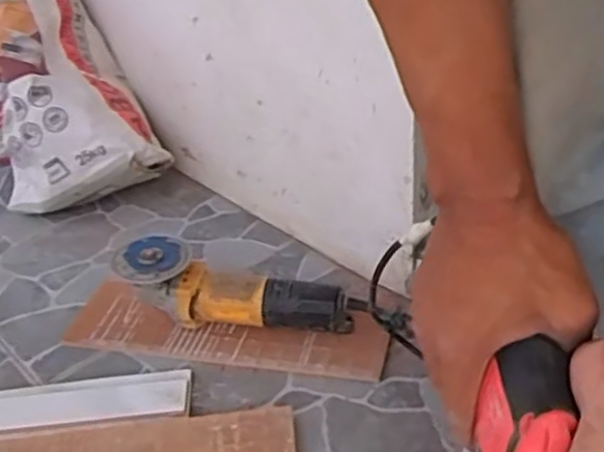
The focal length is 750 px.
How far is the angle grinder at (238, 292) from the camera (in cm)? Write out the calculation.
Endpoints: (112, 262), (349, 333)
Actual size ≈ 29.6 cm
Apparent size = √((349 − 112)² + (333 − 262)²) = 247 px
Distance = focal length × actual size / apparent size = 750 × 29.6 / 247 = 89.9 cm
